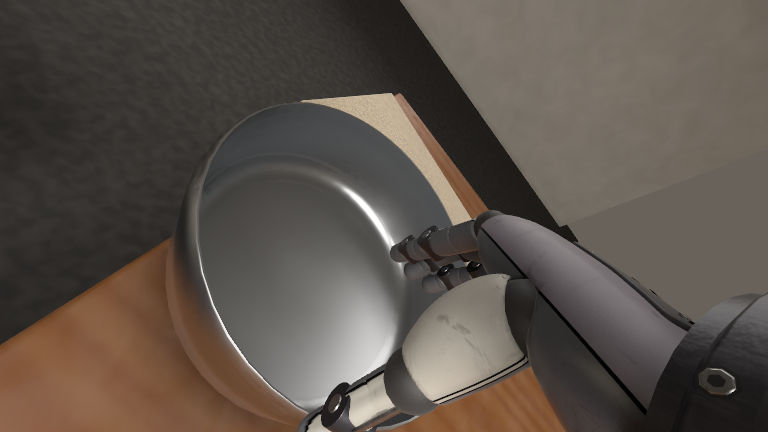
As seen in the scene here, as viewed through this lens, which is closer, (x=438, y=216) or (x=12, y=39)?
(x=438, y=216)

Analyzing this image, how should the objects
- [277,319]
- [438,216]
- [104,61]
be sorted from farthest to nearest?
[104,61], [438,216], [277,319]

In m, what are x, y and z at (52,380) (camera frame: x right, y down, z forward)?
(-0.260, 0.129, 0.238)

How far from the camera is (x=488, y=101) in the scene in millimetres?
4454

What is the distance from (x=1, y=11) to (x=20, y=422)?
1.573 metres

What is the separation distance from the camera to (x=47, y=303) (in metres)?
0.835

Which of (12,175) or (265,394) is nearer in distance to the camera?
(265,394)

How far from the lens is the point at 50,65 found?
1071 mm

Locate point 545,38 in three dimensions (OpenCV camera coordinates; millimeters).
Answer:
(2029, -2230, 3822)

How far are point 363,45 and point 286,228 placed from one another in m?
2.893

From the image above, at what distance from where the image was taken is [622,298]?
6.0cm

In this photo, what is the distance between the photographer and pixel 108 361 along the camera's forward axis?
0.263m

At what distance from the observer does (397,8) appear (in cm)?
398.6

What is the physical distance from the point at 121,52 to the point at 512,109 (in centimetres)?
437.9

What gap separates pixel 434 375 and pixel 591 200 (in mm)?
5542

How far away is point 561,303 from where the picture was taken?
0.064 m

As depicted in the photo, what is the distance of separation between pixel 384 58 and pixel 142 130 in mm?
2425

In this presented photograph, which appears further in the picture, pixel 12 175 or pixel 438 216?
pixel 12 175

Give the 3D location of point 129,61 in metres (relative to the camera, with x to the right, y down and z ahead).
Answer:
(-1.062, -0.645, 1.269)

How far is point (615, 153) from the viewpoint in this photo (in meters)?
4.187

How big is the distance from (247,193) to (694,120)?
206.93 inches

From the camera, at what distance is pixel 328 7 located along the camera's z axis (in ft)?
8.789

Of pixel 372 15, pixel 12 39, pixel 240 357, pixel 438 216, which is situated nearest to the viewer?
pixel 240 357
